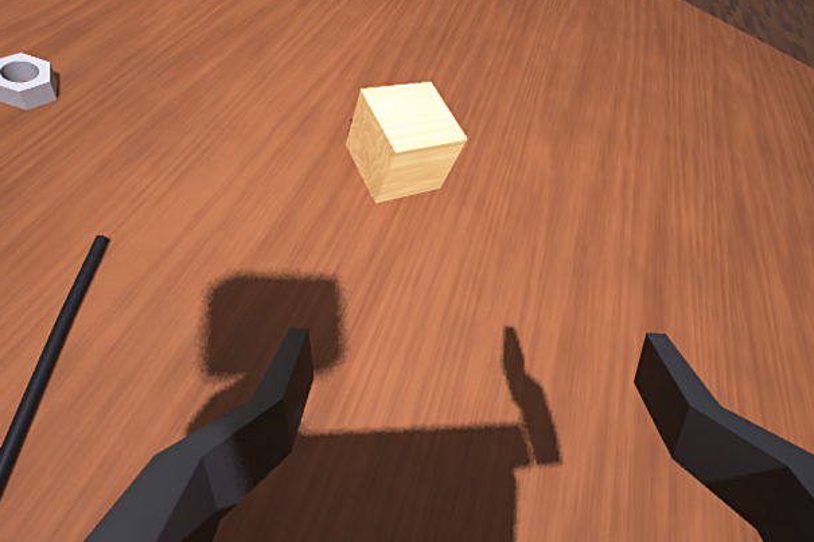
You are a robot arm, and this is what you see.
[request] How far is it, along the gripper's heading, from the fingertips to the block? Answer in a sentence.
[reply] Counting only the direction the gripper points, the block is ahead of the jaw tips by 13.4 centimetres.
[request] How far does the block sit to either side of the jaws? Answer in a sentence.
[reply] The left/right gap between the gripper fingers and the block measures 3.1 centimetres left.
[request] How far do the arm's fingertips sit from the nut? Answer in a sentence.
[reply] The Euclidean distance from the gripper fingertips to the nut is 28.7 centimetres.
[request] How far is the spot at (642,127) in front of your fingers, counting only the gripper's forward direction? Answer in a sentence.
[reply] In the pointing direction, the distance still to close between the jaws and the spot at (642,127) is 31.3 centimetres.
